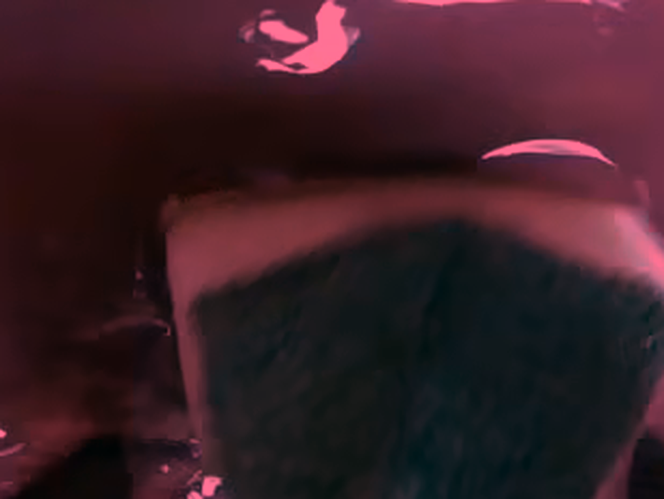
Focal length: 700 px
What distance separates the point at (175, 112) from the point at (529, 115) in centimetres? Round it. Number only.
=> 4
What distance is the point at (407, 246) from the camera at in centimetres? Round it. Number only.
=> 8
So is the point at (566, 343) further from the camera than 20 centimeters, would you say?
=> No
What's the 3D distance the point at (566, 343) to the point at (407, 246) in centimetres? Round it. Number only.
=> 2
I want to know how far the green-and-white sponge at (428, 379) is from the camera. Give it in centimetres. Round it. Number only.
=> 9
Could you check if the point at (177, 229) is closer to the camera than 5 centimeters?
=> No
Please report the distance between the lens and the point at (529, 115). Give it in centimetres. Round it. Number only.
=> 9
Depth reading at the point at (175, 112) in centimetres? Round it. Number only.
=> 8
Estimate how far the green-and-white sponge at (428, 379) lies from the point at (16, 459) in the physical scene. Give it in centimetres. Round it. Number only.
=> 6
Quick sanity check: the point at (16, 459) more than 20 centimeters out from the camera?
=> No
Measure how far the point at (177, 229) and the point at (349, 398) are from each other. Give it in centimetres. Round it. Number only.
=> 3
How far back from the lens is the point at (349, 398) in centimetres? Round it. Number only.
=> 9
